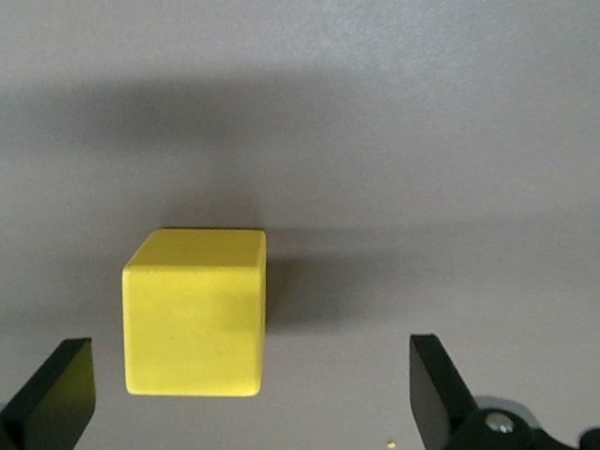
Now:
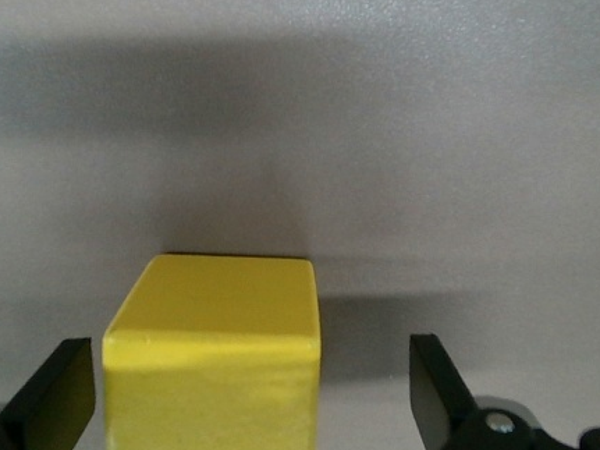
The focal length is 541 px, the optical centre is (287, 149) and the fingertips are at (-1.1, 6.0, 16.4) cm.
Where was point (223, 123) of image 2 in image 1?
[201, 137]
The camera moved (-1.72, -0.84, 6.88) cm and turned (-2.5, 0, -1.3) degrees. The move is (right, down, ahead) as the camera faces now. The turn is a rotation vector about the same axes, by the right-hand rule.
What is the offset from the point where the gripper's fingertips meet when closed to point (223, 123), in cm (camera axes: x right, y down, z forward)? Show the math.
Same point in image 1: (201, 137)
Lens distortion: small
Without the rotation = (201, 137) rotated by (2.5, 0, 1.3) degrees = (201, 111)
Shift in x = 201 - 223 = -22 px
Pixels from centre = 201 - 287 = -86 px
Depth = (focal length × move right - pixels from centre × move ahead) / shift = (541 × (-1.72) - (-86) × 6.88) / (-22) = (-930.52 - (-591.68)) / (-22) = -338.84 / (-22) = 15.4 cm
Right of the camera = (x - centre x) × depth / focal length = (223 - 287) × 15.4 / 541 = -1.8 cm
Down from the camera = (y - centre y) × depth / focal length = (123 - 149) × 15.4 / 541 = -0.7 cm
Offset = (right, down, depth) - fingertips = (-1.8, -0.7, 15.4) - (-1.1, 6.0, 16.4) = (-0.7, -6.7, -1.0) cm
Would the fingertips close on that exact spot? no
